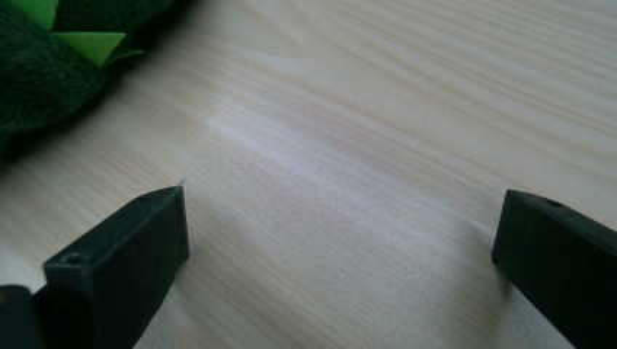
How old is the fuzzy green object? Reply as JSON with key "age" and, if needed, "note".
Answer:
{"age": null, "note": "can't tell from the photo"}
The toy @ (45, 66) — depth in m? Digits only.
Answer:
0.101
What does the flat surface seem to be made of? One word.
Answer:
Wood
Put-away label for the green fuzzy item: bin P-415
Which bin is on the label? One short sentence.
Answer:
The label says bin P-415.
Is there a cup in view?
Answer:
No, no cup.
